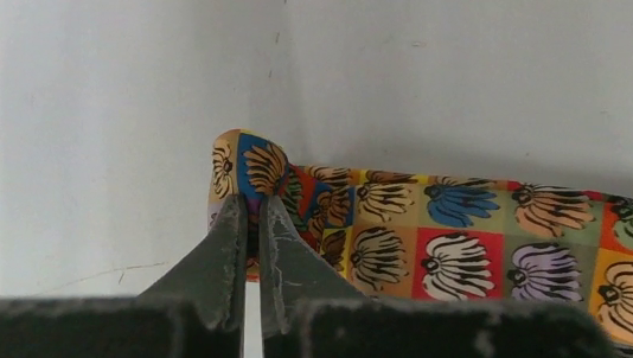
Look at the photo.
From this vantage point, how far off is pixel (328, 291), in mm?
84
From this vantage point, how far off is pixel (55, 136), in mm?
266
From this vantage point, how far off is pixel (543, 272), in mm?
139
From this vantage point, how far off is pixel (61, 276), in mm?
252
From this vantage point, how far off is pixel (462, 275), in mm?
142
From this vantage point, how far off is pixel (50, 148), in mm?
267
